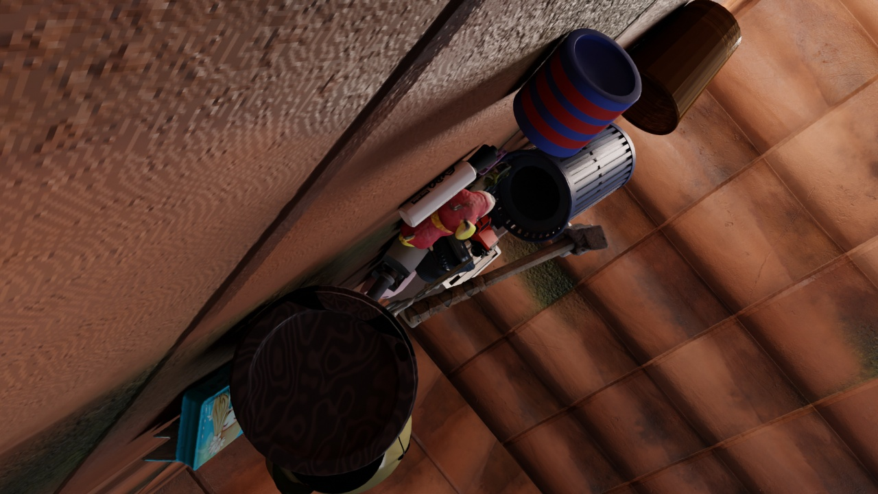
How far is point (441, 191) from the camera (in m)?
0.646
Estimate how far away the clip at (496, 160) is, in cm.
82.3
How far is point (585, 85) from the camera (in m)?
0.495
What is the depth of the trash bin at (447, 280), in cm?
118.4
